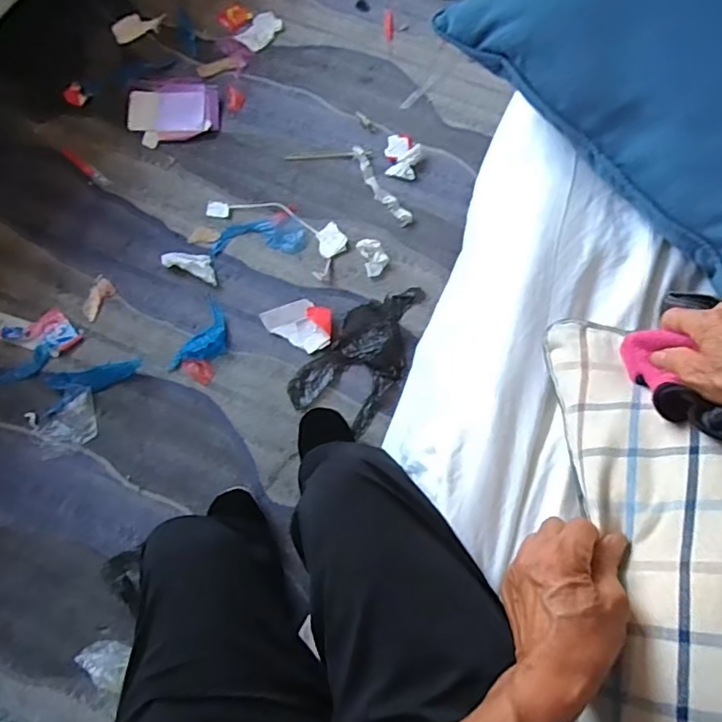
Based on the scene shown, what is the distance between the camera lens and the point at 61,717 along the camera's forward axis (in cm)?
80.2

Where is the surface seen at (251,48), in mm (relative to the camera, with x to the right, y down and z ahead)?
(-236, -675, 1225)

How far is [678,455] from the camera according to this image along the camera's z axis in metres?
0.403

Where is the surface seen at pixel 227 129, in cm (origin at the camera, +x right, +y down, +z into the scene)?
(-27.3, -47.3, 116.1)

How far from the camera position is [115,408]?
0.973m

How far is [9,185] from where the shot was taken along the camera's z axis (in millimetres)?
1080

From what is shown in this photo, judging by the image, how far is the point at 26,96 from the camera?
1.103 m

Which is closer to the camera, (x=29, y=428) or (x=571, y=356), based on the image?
(x=571, y=356)

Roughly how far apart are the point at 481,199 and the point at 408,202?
1.134 ft

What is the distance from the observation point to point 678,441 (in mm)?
410

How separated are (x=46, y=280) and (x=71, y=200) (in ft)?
0.556

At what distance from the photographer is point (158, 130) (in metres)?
1.133

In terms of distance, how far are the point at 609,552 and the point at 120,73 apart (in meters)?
1.241

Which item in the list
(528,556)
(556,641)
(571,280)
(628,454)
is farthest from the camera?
(571,280)

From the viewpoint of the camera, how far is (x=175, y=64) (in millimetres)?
1180

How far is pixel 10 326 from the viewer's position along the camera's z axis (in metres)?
0.994

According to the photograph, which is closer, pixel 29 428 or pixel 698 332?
pixel 698 332

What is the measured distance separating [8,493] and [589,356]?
36.25 inches

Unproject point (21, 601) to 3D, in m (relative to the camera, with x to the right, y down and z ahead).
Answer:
(-0.502, 0.355, 0.839)

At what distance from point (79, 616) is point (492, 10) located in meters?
0.974

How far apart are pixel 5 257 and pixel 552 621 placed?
109.2 cm

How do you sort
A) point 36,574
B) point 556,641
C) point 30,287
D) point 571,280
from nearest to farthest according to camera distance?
point 556,641, point 571,280, point 36,574, point 30,287

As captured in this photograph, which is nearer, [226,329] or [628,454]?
[628,454]
